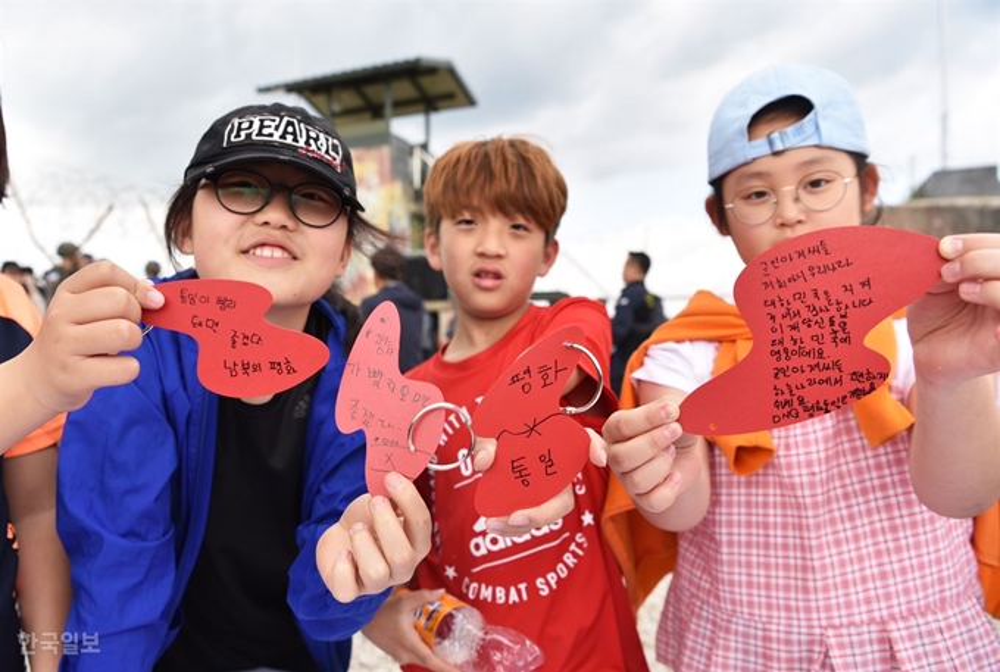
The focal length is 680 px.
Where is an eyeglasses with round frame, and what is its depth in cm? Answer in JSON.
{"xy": [263, 191], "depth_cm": 63.7}
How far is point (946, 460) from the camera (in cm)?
58.2
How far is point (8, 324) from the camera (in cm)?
63.9
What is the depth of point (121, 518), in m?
0.593
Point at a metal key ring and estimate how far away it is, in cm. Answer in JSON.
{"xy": [599, 383], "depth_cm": 59.7}
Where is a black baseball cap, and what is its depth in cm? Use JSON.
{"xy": [277, 146], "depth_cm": 63.0}
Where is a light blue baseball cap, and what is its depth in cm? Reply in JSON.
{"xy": [803, 133], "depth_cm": 65.5}
